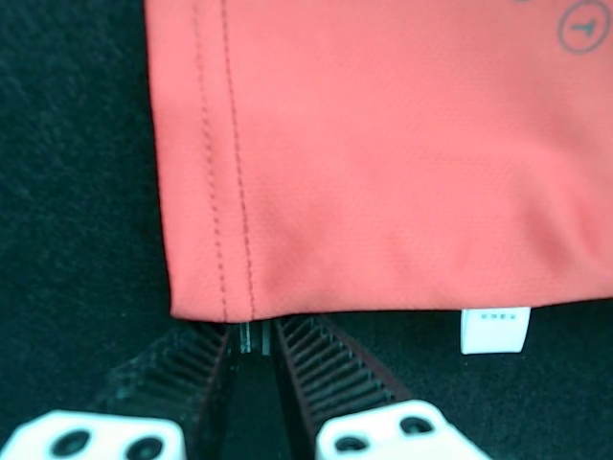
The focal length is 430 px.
Prompt: I need to know if the small white tag located at [495, 329] is closer than 6 centimetres to the camera. Yes or no?
Response: no

Prompt: Camera distance of point [284, 89] (cm)?
Response: 10.2

Prompt: What distance is point [526, 117] from the camera at (cm)?
Response: 10.9

Prompt: 20 centimetres — is point [266, 261] closer than that to the camera? Yes or no?
Response: yes

Prompt: Could you tell me how far apart the small white tag located at [495, 329] and point [284, 89] really are (cm)?
Response: 8.2

Prompt: How far does the camera sit from point [87, 43] (cm)?
Response: 10.6

Prompt: Not the pixel distance, the real one: how far is point [266, 261] from point [420, 158] (cm)?
Response: 4.5

